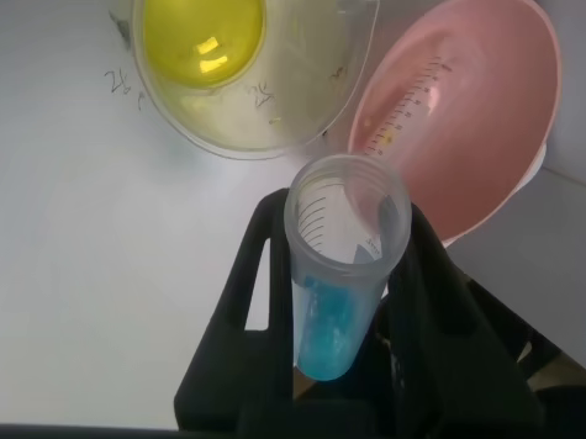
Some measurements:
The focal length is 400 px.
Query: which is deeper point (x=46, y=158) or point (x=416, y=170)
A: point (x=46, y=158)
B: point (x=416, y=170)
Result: B: point (x=416, y=170)
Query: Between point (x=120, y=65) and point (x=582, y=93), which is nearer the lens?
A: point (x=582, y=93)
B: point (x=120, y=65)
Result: B: point (x=120, y=65)
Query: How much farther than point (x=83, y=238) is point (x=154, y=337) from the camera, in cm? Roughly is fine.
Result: 6 centimeters
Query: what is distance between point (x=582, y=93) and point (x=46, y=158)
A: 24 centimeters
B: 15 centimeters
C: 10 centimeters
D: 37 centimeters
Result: D: 37 centimeters
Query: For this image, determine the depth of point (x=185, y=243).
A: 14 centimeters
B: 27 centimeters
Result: B: 27 centimeters
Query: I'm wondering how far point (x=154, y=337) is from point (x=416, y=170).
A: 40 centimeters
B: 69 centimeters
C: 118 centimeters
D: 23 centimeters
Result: D: 23 centimeters
